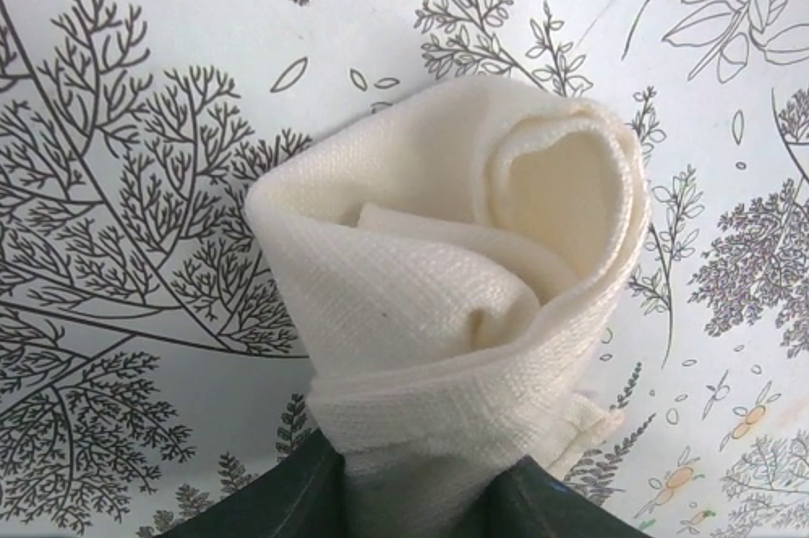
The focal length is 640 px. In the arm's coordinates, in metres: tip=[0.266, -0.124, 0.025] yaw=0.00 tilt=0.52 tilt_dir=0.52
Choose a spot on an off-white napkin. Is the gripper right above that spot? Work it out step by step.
Off-white napkin: at (414, 305)
Spot straight below the gripper: (415, 432)
Offset right in the picture ~ -0.009 m
Offset up in the picture ~ 0.048 m
Picture right, in the arm's axes = (cos(yaw), sin(yaw)) = (cos(0.00), sin(0.00)) = (1.000, 0.000)
Picture up, in the arm's axes = (-sin(yaw), cos(yaw)) = (0.000, 1.000)
Move = offset right * picture right + offset up * picture up = -0.009 * (1.000, 0.000) + 0.048 * (0.000, 1.000) = (-0.009, 0.048) m
Goal = tip + move = (0.266, -0.124) + (-0.009, 0.048) = (0.257, -0.076) m
Distance to move = sqrt((-0.009)**2 + 0.048**2) = 0.049 m
Lined up (within 0.02 m)? 0.049 >= 0.02, so no
